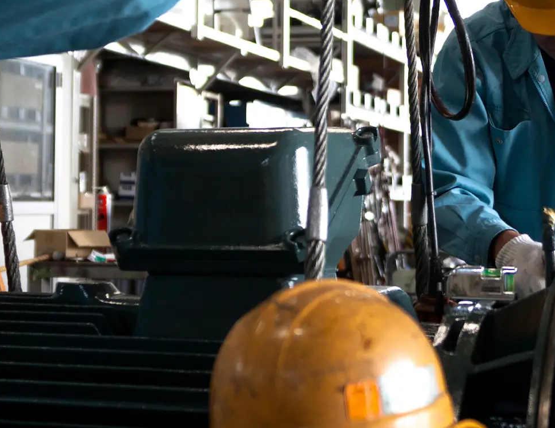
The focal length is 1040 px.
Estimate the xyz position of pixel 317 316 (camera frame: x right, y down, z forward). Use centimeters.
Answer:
(4, 9, 93)

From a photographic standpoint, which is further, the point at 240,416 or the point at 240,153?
the point at 240,153

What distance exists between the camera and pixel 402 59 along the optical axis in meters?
9.54

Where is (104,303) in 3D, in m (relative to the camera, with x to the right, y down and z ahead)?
(-0.30, 0.16, 1.81)

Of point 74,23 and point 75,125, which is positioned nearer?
point 74,23

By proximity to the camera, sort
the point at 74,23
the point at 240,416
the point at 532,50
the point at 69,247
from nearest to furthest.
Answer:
the point at 240,416, the point at 74,23, the point at 532,50, the point at 69,247

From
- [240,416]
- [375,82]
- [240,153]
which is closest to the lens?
[240,416]

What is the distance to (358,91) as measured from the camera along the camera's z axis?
329 inches

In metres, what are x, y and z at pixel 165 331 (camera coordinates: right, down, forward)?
(-0.18, 0.19, 1.64)

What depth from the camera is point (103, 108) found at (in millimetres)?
7660

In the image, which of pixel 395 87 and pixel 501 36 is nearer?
pixel 501 36

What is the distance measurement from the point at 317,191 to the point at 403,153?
8756 millimetres

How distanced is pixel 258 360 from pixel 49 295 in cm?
113

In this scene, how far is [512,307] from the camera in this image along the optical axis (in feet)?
4.60

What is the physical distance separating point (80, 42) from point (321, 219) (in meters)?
0.38

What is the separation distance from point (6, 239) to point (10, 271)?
11cm

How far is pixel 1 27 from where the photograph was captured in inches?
48.4

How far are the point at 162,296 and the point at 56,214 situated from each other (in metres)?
4.89

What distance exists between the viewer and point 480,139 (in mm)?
2460

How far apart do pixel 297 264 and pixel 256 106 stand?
7.14 m

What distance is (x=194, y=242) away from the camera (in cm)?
162

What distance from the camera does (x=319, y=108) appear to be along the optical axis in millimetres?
1254

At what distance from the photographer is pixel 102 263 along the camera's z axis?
4.99 meters
